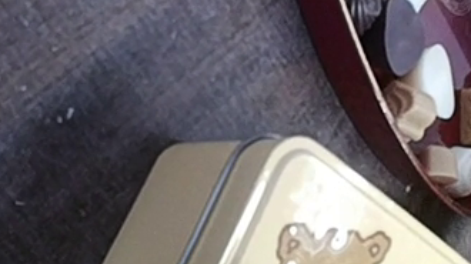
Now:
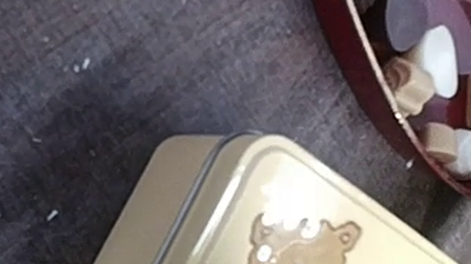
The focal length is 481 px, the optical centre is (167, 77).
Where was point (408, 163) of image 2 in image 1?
[407, 188]
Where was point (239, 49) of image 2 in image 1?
[234, 84]
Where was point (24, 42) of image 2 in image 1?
out of view
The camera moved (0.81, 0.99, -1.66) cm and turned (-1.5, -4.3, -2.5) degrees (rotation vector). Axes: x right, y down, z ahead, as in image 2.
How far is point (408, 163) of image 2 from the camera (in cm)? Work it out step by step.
In image 1: (407, 188)
Lens distortion: too large to triangulate
Depth by eye ~ 21.5 cm
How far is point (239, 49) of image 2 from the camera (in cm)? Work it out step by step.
In image 1: (234, 84)
Lens distortion: small
With the camera's turn undone = (234, 84) rotated by (1.5, 4.3, 2.5) degrees = (271, 75)
Parallax in x = 271 - 239 = 32 px
Pixels from centre = 271 - 167 = 104 px
Depth = (focal length * move right - pixels from centre * move ahead) / parallax = (481 * 0.81 - 104 * (-1.66)) / 32 = (389.61 - (-172.64)) / 32 = 562.25 / 32 = 17.6 cm
